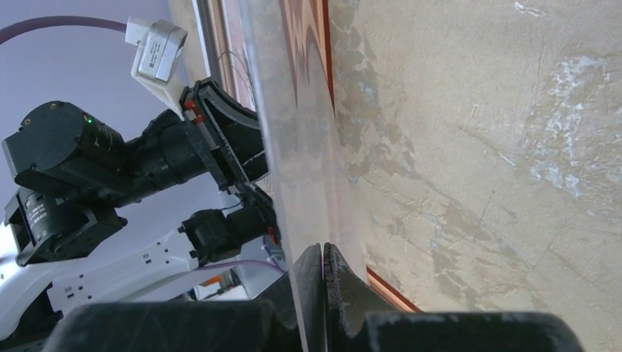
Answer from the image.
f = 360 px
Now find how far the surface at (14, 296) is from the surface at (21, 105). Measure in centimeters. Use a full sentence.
The Euclidean distance from the surface at (21, 105) to the surface at (14, 296) measures 42.0cm.

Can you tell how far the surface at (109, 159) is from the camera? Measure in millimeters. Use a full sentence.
The surface at (109, 159) lies at roughly 300mm from the camera.

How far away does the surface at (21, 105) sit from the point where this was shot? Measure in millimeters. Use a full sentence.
Along the camera's viewing axis, the surface at (21, 105) is 651mm out.

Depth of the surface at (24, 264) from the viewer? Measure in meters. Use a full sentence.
Looking through the camera, the surface at (24, 264) is about 0.341m away.

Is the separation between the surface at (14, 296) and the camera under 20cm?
Nope

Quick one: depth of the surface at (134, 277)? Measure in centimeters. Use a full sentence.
The distance between the lens and the surface at (134, 277) is 53.5cm.

